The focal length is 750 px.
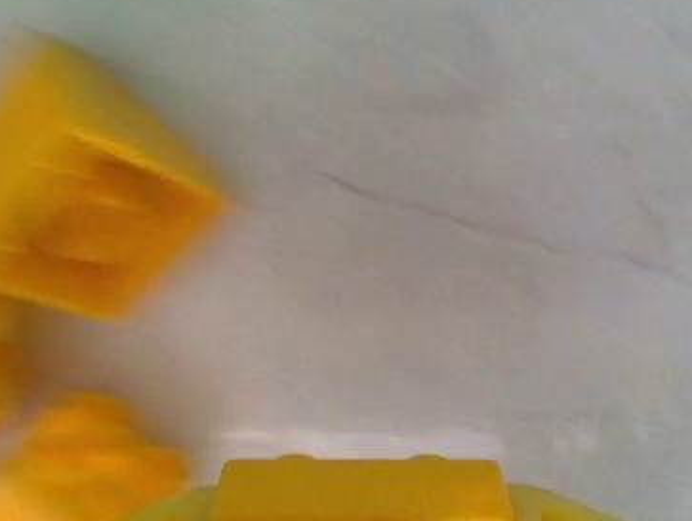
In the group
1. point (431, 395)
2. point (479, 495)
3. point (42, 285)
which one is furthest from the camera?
point (431, 395)

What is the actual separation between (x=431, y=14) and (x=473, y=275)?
1.84 inches

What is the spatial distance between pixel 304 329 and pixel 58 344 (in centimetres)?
4.9

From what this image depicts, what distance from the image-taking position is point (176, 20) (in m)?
0.13

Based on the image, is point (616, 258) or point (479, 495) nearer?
point (479, 495)

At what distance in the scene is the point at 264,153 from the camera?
13.5 cm

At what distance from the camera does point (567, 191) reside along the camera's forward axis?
0.435ft

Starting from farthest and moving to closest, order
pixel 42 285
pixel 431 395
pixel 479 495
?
pixel 431 395 → pixel 42 285 → pixel 479 495

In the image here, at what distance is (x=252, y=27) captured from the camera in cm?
12.9

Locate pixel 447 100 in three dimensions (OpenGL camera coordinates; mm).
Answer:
(18, 28, -130)

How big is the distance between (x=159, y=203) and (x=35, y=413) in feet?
0.19

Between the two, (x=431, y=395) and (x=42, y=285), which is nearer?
(x=42, y=285)

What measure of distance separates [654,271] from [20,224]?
0.352 feet

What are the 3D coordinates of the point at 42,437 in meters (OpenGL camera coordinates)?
(-0.052, -0.030, -0.128)

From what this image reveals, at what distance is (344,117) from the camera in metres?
0.13

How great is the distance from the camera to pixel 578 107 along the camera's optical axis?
0.13 meters

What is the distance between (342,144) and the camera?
0.13 metres

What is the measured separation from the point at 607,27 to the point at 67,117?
88 millimetres

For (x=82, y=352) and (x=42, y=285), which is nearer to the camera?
(x=42, y=285)

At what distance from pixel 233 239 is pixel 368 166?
0.03m

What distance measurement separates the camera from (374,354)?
0.468 feet

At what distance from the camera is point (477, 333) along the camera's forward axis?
5.52 inches

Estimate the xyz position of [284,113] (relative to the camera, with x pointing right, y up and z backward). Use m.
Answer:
(-0.011, 0.026, -0.133)
